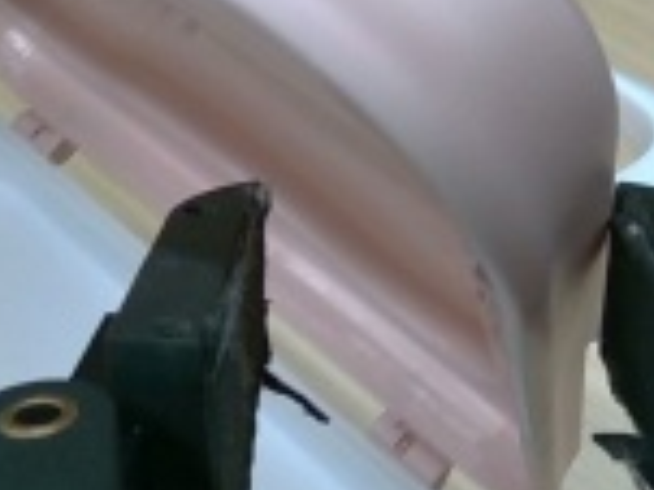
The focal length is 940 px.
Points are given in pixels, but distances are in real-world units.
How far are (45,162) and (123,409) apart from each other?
0.23 m

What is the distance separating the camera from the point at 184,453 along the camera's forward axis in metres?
0.07

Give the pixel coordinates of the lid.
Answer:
(305, 49)

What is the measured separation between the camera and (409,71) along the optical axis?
0.249ft

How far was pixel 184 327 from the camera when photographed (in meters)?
0.07

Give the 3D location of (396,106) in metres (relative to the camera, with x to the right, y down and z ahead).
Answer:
(0.006, -0.011, 0.076)

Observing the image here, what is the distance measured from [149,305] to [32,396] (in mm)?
12

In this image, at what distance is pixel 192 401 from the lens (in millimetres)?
73

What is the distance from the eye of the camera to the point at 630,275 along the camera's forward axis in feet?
0.30

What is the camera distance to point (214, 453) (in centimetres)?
7.5

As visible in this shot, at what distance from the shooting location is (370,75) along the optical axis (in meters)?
0.08

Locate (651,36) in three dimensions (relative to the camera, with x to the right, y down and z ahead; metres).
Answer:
(0.162, -0.104, 0.461)

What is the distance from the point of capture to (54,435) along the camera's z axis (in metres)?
0.07
